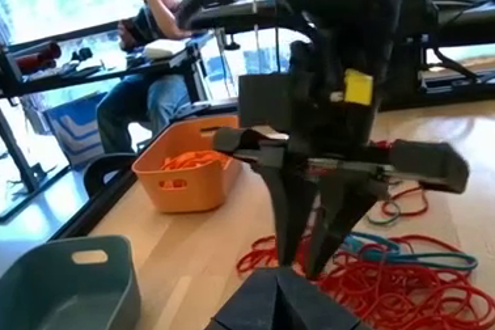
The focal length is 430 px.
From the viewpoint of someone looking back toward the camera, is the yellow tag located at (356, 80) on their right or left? Left.
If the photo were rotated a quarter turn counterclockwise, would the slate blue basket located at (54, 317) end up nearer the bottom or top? Bottom.
